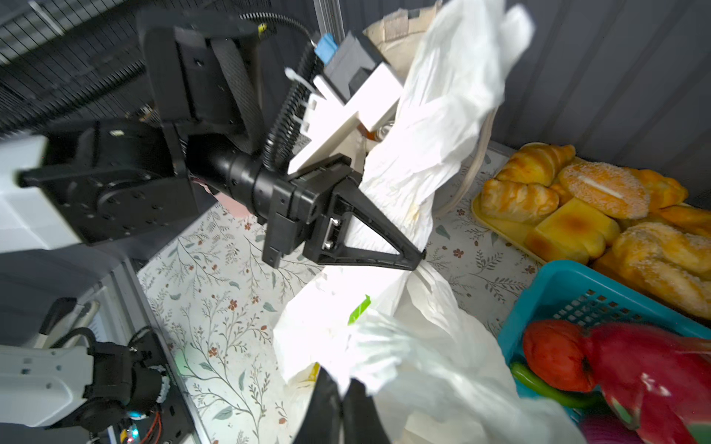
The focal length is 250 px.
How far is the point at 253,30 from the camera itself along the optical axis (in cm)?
15.5

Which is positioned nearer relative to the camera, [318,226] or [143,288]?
[318,226]

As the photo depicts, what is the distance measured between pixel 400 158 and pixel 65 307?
0.70 meters

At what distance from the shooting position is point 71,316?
50.2 centimetres

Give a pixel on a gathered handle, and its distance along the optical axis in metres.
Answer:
(423, 268), 0.185 metres

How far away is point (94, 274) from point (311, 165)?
2.216 ft

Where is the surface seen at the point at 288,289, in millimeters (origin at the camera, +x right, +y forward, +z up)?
(-102, 468, -128)

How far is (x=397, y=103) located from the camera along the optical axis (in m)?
0.14

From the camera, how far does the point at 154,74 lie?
0.478ft

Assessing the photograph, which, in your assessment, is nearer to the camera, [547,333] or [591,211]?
[547,333]

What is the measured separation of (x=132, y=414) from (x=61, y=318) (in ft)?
0.88

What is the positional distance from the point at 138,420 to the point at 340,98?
55.4 cm

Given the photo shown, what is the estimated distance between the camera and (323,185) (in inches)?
6.57

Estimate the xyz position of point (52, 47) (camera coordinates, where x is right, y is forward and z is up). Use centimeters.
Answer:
(-42.1, 36.1, 23.0)

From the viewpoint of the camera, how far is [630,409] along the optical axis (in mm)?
223

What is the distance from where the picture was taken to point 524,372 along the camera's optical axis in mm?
319

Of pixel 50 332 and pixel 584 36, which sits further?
pixel 50 332

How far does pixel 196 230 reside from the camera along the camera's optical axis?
589 millimetres
